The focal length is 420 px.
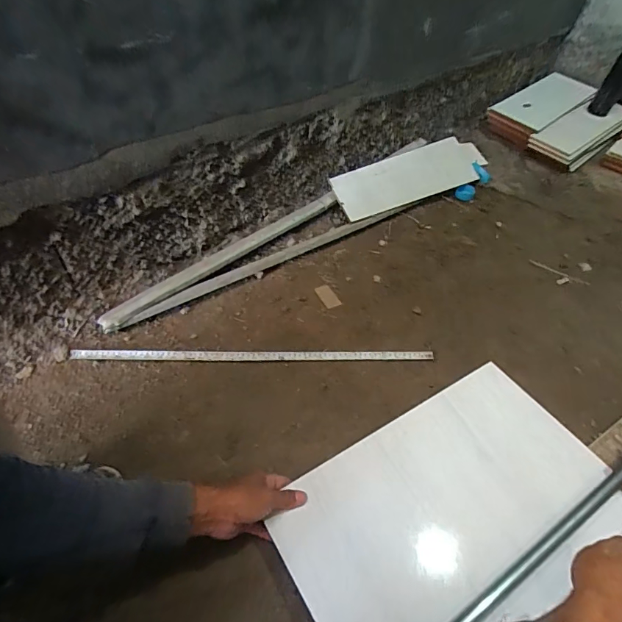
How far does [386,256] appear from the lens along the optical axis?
1087 mm

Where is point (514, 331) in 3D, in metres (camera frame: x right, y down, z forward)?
(0.439, 0.045, 0.908)

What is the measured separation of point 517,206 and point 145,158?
1.15 meters

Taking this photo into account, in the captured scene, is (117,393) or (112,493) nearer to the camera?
(112,493)

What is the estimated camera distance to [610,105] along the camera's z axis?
1558mm

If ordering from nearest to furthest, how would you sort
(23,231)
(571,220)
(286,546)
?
(286,546)
(23,231)
(571,220)

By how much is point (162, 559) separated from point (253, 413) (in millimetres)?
249

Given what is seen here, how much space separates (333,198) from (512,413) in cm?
68.9

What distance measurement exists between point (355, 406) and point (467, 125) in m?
1.25

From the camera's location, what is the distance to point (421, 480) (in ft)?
2.11

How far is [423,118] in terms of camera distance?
1308mm

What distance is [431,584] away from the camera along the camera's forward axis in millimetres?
554

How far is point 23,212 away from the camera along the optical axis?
643 mm

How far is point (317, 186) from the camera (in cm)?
113.2

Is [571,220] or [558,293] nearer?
[558,293]

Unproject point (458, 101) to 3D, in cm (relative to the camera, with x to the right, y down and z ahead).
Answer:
(49.4, -70.1, 140.7)

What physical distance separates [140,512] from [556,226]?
1.31m

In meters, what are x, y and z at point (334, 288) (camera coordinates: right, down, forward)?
(0.054, -0.052, 0.983)

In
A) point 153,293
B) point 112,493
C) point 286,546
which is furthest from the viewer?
point 153,293

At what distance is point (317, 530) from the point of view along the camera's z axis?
0.58m

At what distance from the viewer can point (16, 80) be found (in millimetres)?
537

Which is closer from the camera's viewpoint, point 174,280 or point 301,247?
point 174,280

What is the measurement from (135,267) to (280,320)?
318 mm
